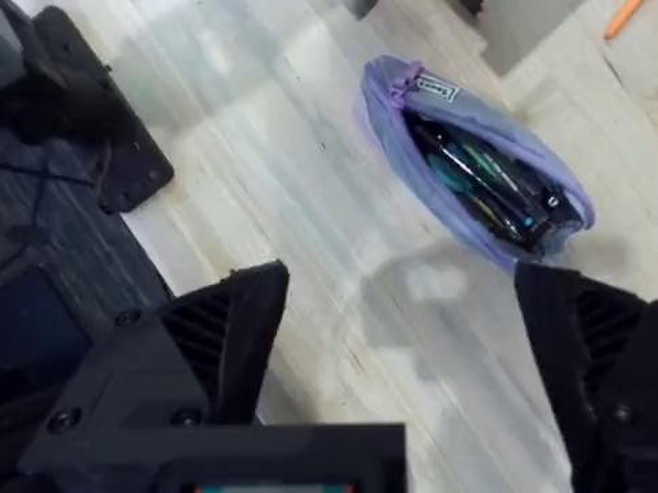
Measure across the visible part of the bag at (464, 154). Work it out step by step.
Real size ~ 21.0 cm
Opposite edges: (371, 61), (558, 248)
Size in the image = sqrt((558 - 371)**2 + (248 - 61)**2) = 264 px
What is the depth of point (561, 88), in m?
0.438
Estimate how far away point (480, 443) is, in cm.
46.1
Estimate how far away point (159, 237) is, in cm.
48.8
